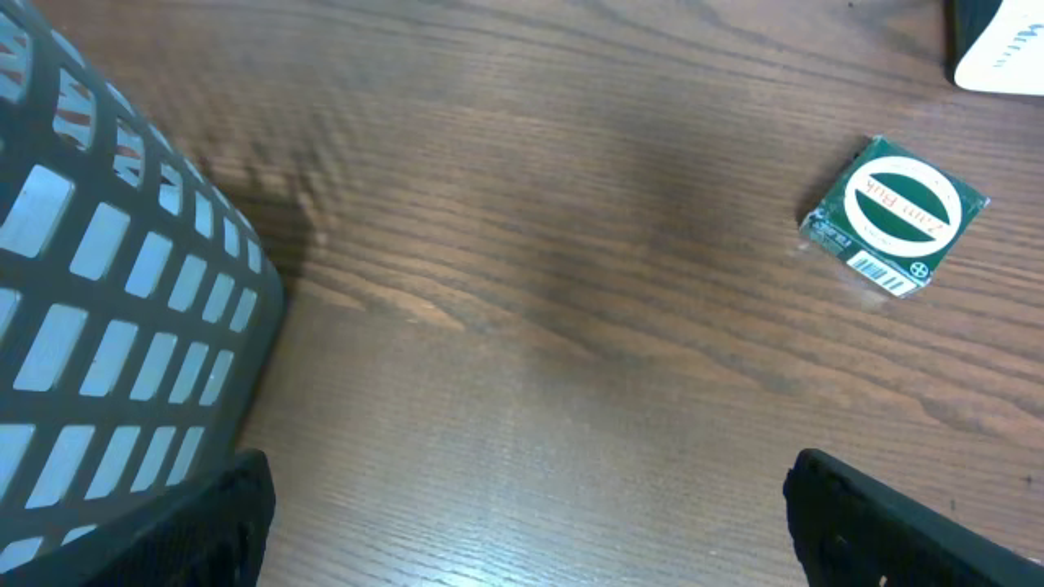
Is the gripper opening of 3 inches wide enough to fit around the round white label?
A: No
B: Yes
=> B
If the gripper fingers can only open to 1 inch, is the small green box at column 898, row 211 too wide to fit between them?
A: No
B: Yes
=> B
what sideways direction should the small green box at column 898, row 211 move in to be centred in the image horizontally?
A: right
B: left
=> B
